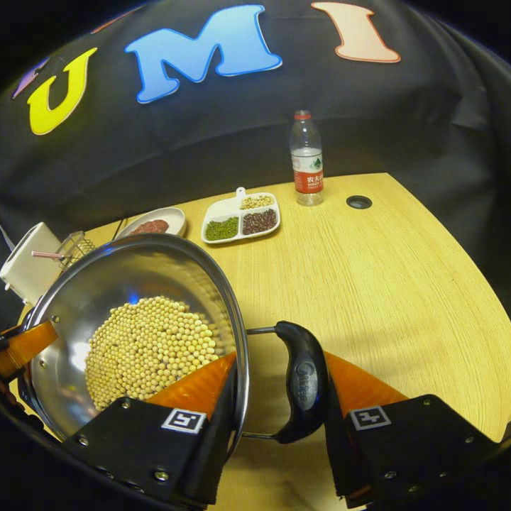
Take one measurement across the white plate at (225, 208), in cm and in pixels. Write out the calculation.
Actual size ≈ 17.0 cm
Opposite edges: (203, 221), (278, 206)
Size in the image = sqrt((278 - 203)^2 + (221 - 206)^2) = 76 px
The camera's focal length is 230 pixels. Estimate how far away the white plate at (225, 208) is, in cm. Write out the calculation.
Depth = focal length * actual size / size in the image = 230 * 17.0 / 76 = 51.4 cm
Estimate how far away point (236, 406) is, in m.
0.090
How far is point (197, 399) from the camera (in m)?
0.082
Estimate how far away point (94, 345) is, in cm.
19.1
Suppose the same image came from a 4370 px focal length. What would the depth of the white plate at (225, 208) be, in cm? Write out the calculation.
Depth = focal length * actual size / size in the image = 4370 * 17.0 / 76 = 977.5 cm
